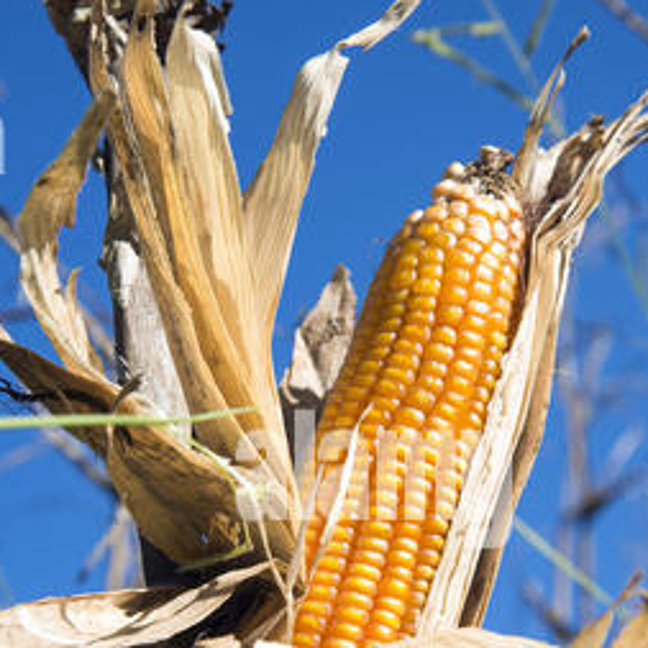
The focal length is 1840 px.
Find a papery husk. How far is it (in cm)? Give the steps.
Position in the image: (531, 347)
Edges: (449, 623), (582, 34)
Size in the image = √((582 - 449)² + (623 - 34)²) = 604 px
True size ≈ 19.0 cm
Distance = focal length × true size / size in the image = 1840 × 19.0 / 604 = 57.9 cm
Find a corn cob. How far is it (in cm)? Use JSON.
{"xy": [411, 411], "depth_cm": 55.0}
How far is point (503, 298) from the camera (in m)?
0.575
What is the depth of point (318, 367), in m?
0.628
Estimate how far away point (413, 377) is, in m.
0.553
